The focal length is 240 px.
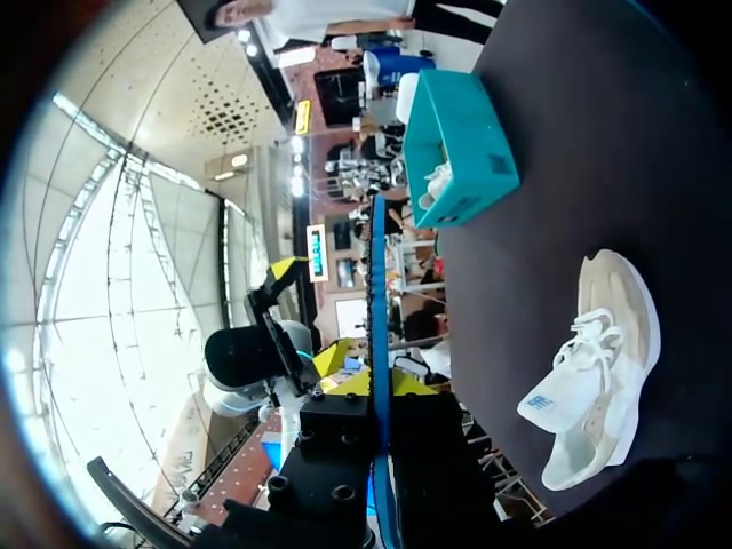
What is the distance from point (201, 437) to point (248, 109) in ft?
23.863

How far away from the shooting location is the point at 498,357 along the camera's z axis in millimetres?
537

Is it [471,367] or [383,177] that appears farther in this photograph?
[383,177]

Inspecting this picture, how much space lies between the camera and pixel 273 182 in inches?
223.25

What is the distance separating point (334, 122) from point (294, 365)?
258.13 inches

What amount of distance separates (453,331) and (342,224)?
5.942m

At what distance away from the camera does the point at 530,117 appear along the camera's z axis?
0.916 feet

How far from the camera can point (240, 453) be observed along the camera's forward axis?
101.71 inches

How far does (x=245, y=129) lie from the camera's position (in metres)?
4.477

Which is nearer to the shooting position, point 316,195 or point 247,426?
point 247,426

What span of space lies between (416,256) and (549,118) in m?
2.991

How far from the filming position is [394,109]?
9.836 feet

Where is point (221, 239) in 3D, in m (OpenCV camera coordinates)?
(-4.037, -1.052, 5.038)

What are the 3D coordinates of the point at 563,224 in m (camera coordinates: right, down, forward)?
(0.272, -0.085, 0.280)

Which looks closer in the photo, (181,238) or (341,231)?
(181,238)

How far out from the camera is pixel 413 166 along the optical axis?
0.710m

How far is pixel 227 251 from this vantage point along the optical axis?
17.257 feet
